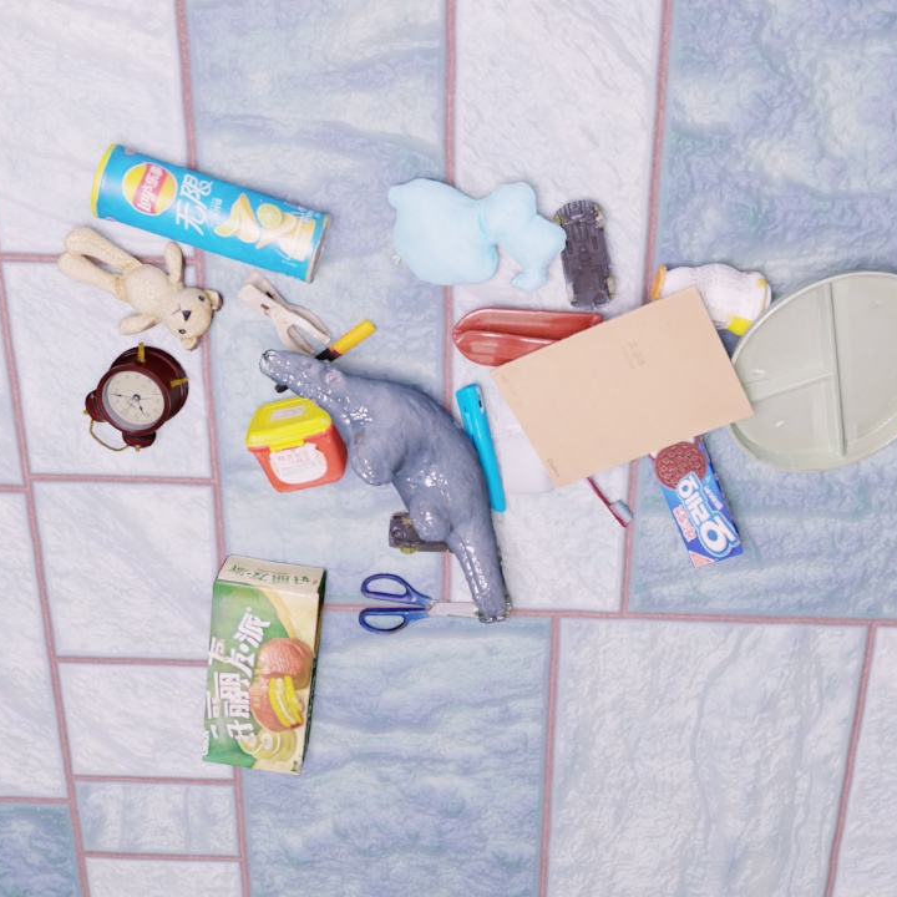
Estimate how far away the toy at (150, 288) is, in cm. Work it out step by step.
Edges: (57, 264), (222, 304)
Actual size: about 16.4 cm
Size in pixels = sqrt((222 - 57)^2 + (304 - 264)^2) = 170 px
Focal length: about 1140 px
Distance = focal length * actual size / size in pixels = 1140 * 16.4 / 170 = 110.0 cm
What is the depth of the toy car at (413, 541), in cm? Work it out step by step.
Edges: (394, 513), (443, 552)
Actual size: about 6.6 cm
Size in pixels = sqrt((443 - 394)^2 + (552 - 513)^2) = 63 px
Distance = focal length * actual size / size in pixels = 1140 * 6.6 / 63 = 119.4 cm
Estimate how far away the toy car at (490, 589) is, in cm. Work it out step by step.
Edges: (481, 558), (496, 622)
Actual size: about 7.1 cm
Size in pixels = sqrt((496 - 481)^2 + (622 - 558)^2) = 66 px
Distance = focal length * actual size / size in pixels = 1140 * 7.1 / 66 = 122.6 cm
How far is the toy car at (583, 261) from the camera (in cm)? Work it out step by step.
Edges: (574, 200), (595, 310)
Actual size: about 10.7 cm
Size in pixels = sqrt((595 - 574)^2 + (310 - 200)^2) = 112 px
Distance = focal length * actual size / size in pixels = 1140 * 10.7 / 112 = 108.9 cm
